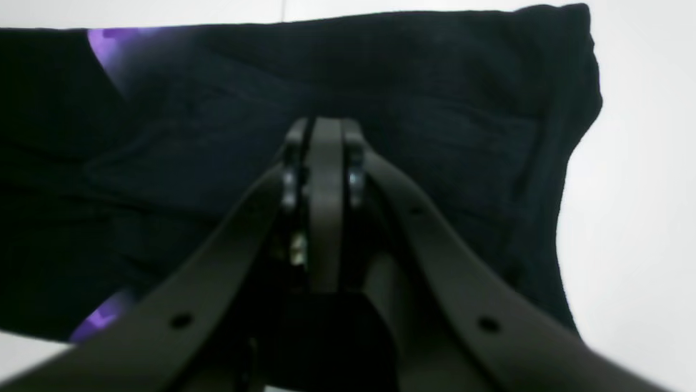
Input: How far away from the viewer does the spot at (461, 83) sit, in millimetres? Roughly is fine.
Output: Roughly 192 millimeters
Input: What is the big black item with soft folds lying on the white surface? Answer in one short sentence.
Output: It is a piece of black cloth.
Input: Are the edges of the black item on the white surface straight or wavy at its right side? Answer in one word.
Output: Wavy
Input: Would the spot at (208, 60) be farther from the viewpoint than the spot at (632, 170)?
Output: No
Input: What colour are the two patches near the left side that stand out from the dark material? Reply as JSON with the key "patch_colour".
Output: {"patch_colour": "purple"}
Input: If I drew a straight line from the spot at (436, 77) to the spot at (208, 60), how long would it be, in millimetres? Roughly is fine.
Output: Roughly 113 millimeters
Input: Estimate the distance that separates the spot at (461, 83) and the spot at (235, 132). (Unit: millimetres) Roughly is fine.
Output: Roughly 113 millimeters
